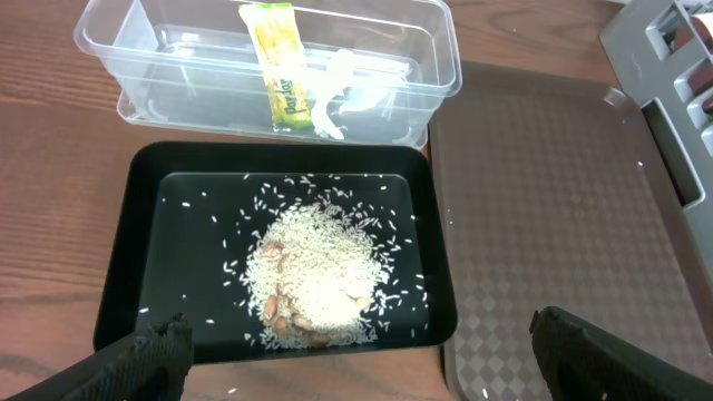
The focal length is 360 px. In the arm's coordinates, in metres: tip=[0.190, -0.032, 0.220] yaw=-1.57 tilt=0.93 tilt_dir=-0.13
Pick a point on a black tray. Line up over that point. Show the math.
Black tray: pixel (169, 255)
Where the gripper would land: (306, 364)
Gap right in the picture ≈ -0.126 m
Gap up in the picture ≈ 0.085 m
Picture right, in the arm's axes = (cos(yaw), sin(yaw)) = (cos(-1.57), sin(-1.57)) = (0.001, -1.000)
Picture up, in the arm's axes = (-sin(yaw), cos(yaw)) = (1.000, 0.001)
Move = gap right × picture right + gap up × picture up = -0.126 × (0.001, -1.000) + 0.085 × (1.000, 0.001) = (0.085, 0.126) m
Goal = tip + move = (0.190, -0.032) + (0.085, 0.126) = (0.275, 0.094) m
Distance to move = √(0.085² + 0.126²) = 0.152 m
Lined up before the move (within 0.02 m)? 0.152 ≥ 0.02, so no
